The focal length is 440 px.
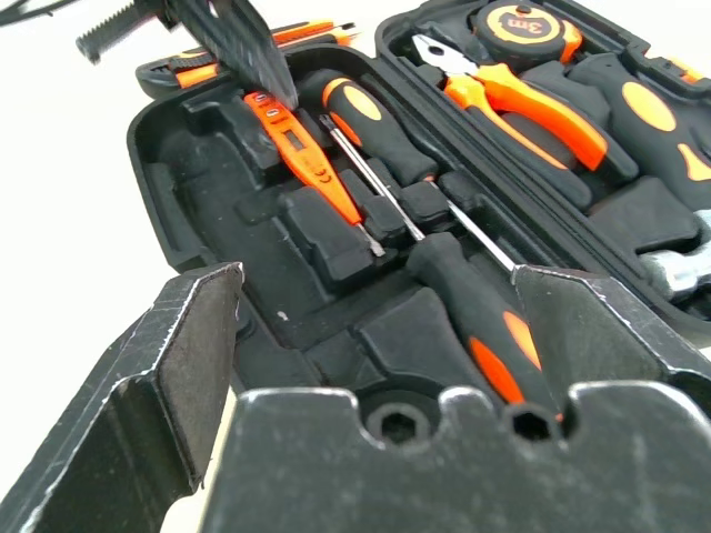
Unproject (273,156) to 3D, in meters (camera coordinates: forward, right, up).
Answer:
(0.224, -0.040, 0.055)

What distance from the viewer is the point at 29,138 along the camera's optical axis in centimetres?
25.0

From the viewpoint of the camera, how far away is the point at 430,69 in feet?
0.833

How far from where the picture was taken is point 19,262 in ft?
0.680

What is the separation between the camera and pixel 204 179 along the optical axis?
231 mm

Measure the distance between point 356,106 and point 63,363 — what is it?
0.181 m

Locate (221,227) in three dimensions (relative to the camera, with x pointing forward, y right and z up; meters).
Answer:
(0.214, -0.063, 0.018)

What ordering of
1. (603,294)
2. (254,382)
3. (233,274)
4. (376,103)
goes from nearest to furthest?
(603,294) < (233,274) < (254,382) < (376,103)

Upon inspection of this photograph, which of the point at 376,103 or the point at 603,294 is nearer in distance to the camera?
the point at 603,294

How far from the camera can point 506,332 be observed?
0.165 meters

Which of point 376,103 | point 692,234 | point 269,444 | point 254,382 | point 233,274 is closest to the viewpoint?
point 269,444

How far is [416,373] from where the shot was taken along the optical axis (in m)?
0.159

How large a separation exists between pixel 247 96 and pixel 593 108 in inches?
7.40

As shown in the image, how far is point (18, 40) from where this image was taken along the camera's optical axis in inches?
11.76

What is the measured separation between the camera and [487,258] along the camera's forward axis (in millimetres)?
199

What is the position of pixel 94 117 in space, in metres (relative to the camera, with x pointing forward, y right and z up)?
(0.259, -0.152, 0.087)

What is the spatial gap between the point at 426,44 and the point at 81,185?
213 mm

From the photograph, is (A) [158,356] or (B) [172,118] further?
(B) [172,118]

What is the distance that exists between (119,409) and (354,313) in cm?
13.6

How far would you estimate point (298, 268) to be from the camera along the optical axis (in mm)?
203

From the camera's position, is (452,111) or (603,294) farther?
(452,111)

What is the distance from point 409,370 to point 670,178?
0.161m

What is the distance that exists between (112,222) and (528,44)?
25.4 cm
